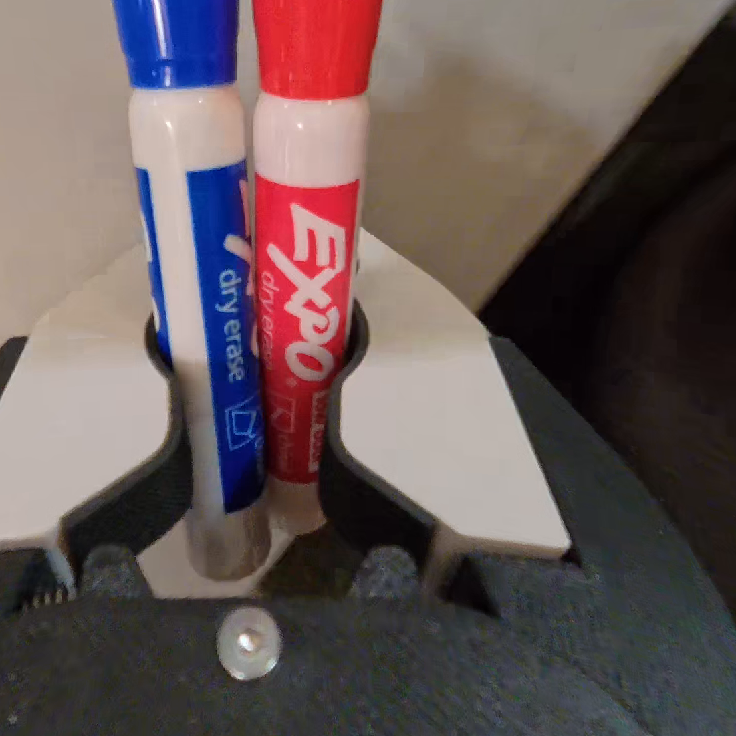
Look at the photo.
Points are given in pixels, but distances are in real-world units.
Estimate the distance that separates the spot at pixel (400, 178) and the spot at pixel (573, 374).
The distance is about 14.6 centimetres.
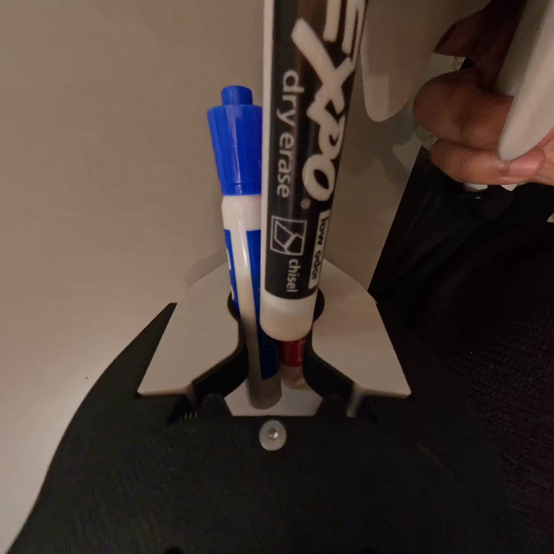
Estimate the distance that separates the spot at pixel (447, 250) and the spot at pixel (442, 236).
The distance is about 1.6 centimetres.
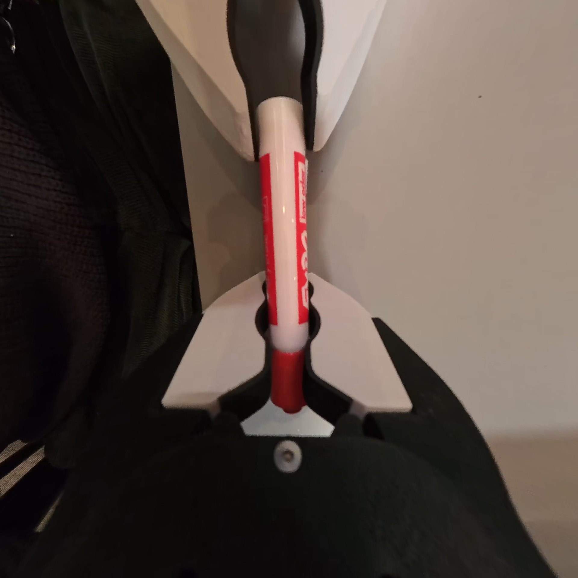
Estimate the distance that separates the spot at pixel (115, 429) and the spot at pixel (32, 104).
The distance is about 23.8 centimetres.
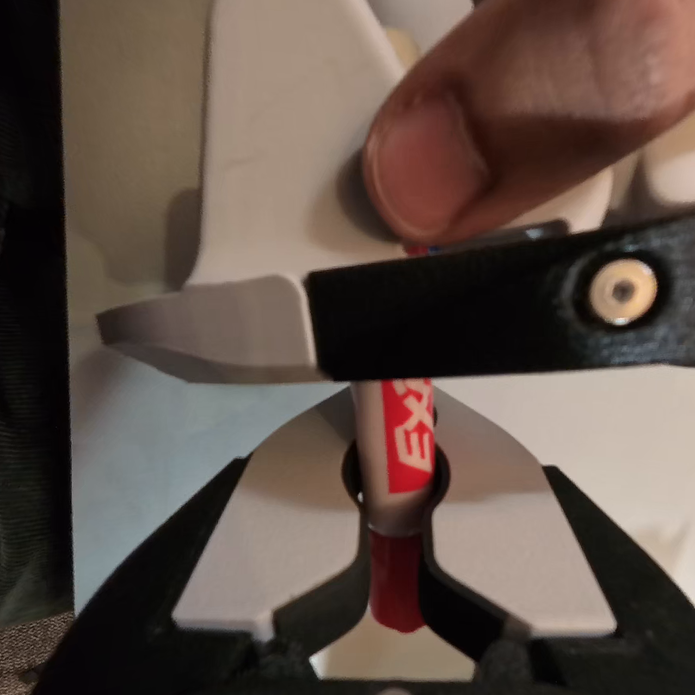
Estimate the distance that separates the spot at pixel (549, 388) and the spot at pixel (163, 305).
The distance is about 19.8 centimetres.
